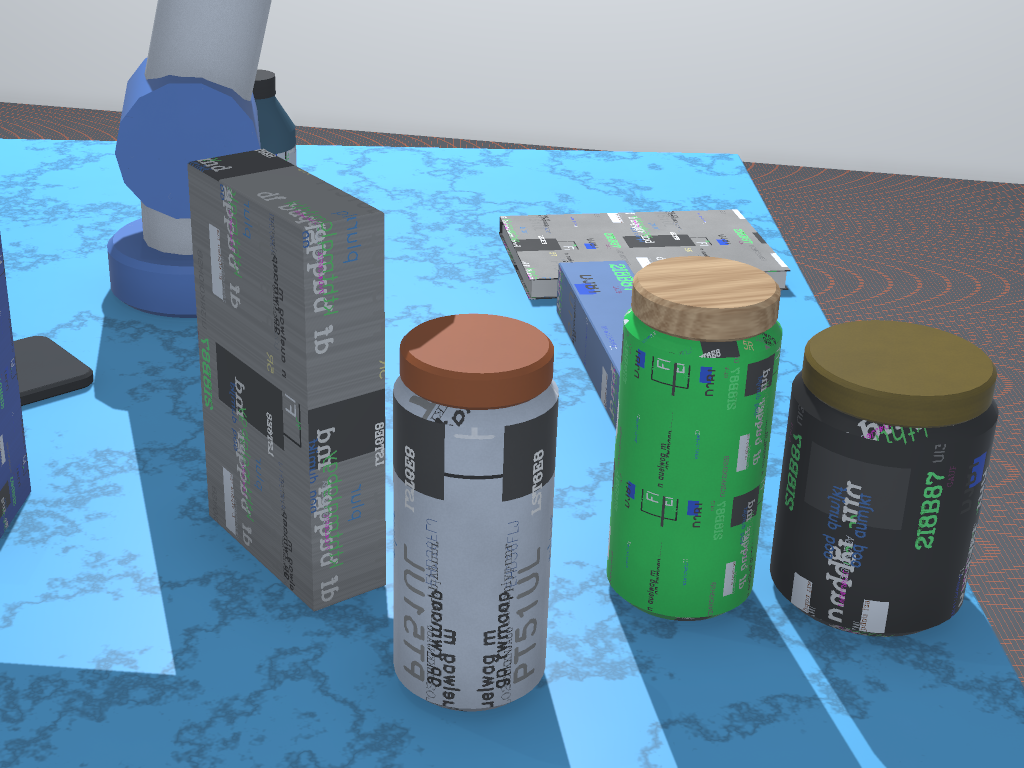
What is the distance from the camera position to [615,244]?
3.547 feet

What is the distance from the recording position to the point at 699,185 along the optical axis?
4.098 feet

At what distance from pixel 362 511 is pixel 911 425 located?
0.239 meters

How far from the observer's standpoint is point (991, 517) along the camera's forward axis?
7.589 ft

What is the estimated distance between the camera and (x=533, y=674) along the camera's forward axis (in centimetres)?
63.5

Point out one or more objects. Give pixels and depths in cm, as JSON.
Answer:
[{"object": "book", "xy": [629, 242], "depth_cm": 108.5}]

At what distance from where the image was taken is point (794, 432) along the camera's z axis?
0.679 meters

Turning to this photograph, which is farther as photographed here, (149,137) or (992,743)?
(149,137)

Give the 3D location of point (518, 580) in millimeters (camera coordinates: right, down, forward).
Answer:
(3, 77, 605)

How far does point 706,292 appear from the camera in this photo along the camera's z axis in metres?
0.643

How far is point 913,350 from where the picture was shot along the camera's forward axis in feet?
2.224

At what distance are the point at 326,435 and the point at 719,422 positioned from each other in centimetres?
16.6

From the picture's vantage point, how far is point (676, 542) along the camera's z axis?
0.672 metres

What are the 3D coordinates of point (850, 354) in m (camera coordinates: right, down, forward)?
(0.147, -0.013, 0.672)

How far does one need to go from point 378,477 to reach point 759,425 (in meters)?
0.168

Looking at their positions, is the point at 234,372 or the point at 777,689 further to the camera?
the point at 234,372

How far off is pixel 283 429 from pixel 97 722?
0.143m

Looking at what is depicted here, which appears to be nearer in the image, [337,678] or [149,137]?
[337,678]
